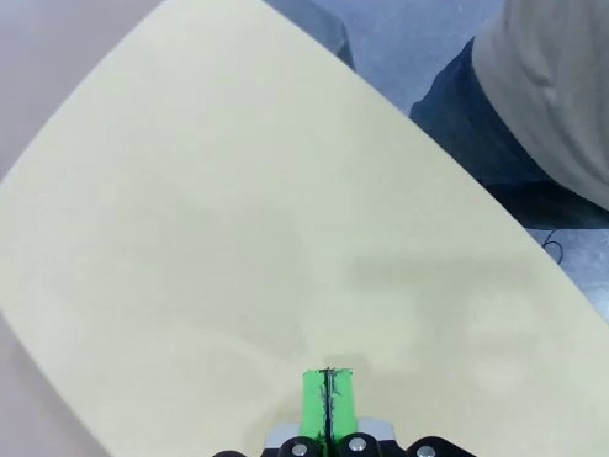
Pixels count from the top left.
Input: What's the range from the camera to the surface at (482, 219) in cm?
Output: Relative to the camera, the surface at (482, 219) sits at a depth of 16.9 centimeters.
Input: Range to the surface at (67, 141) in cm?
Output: The surface at (67, 141) is at a depth of 17.8 centimeters.
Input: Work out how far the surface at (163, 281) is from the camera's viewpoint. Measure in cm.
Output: Seen from the camera, the surface at (163, 281) lies at a depth of 17.8 centimeters.
